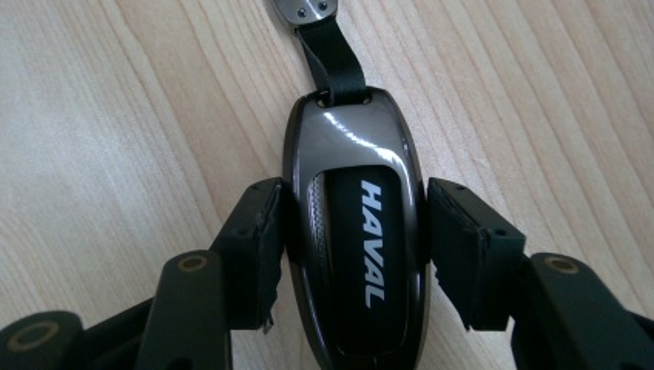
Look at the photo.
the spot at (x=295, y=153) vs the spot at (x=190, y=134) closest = The spot at (x=295, y=153)
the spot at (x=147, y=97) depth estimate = 10.9 cm
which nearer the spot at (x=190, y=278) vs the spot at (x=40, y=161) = The spot at (x=190, y=278)
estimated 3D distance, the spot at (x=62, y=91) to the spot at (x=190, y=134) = 4.4 cm
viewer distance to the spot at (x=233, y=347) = 10.9 cm
